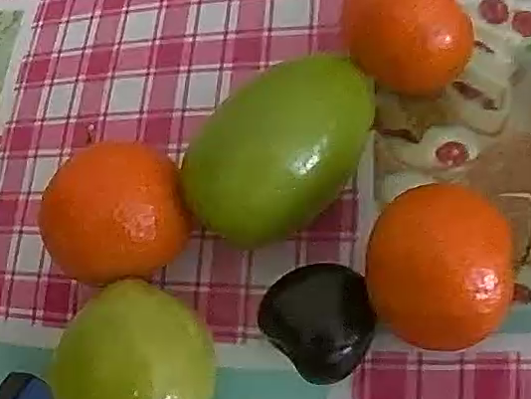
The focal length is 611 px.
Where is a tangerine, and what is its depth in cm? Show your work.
Position in the image: (439, 264)
Opposite edges: (439, 184), (439, 350)
Span in the image = 350 - 184 = 166 px
Actual span ~ 3.5 cm
Distance = focal length * actual span / span in the image = 611 * 3.5 / 166 = 12.9 cm
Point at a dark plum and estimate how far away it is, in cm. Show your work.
Position in the image: (317, 321)
Opposite edges: (283, 274), (362, 360)
Span in the image = sqrt((362 - 283)**2 + (360 - 274)**2) = 117 px
Actual span ~ 2.6 cm
Distance = focal length * actual span / span in the image = 611 * 2.6 / 117 = 13.6 cm
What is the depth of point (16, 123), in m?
0.191
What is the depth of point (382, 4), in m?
0.142
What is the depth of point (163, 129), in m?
0.179
